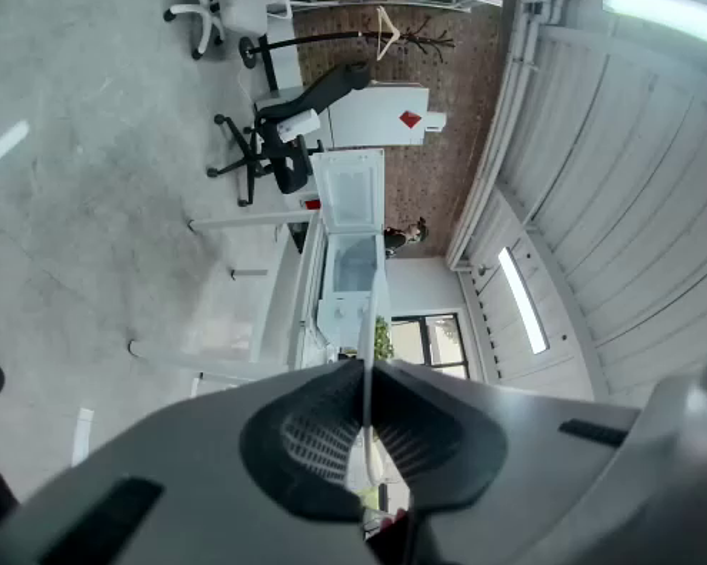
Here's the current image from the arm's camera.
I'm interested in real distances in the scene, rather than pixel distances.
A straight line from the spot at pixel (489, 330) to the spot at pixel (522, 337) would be 2.7 ft long.
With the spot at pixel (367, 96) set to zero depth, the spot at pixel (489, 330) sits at 5.8 ft.
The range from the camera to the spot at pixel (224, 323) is 4.1 ft.
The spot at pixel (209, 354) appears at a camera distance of 3.6 ft.
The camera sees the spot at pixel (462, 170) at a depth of 8.0 ft.
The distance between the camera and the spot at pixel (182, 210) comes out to 2.9 ft.
